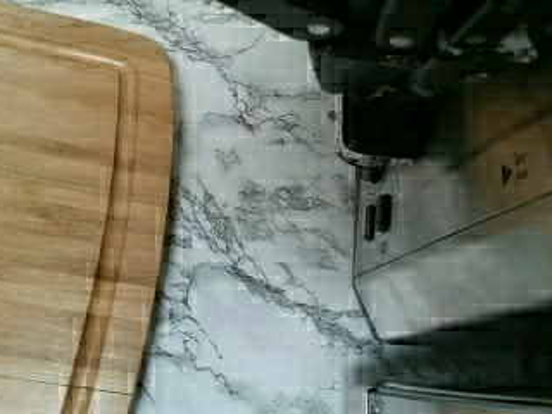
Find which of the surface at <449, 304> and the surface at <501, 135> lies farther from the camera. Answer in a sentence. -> Of the surface at <449, 304> and the surface at <501, 135>, the camera is farther from the surface at <449, 304>.
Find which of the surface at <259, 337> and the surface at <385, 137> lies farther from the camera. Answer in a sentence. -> Of the surface at <259, 337> and the surface at <385, 137>, the camera is farther from the surface at <259, 337>.
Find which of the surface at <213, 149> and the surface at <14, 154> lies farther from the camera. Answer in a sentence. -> Of the surface at <213, 149> and the surface at <14, 154>, the camera is farther from the surface at <213, 149>.
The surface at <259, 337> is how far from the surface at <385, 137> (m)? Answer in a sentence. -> Between the surface at <385, 137> and the surface at <259, 337>, the distance is 0.117 m.
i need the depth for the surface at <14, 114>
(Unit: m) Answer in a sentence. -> From where the picture was taken, the surface at <14, 114> is about 0.245 m away.
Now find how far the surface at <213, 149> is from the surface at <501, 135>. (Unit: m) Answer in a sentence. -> The Euclidean distance from the surface at <501, 135> to the surface at <213, 149> measures 0.165 m.
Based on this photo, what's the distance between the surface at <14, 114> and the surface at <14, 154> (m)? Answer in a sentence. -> Measured point to point, the surface at <14, 114> and the surface at <14, 154> are 0.019 m apart.
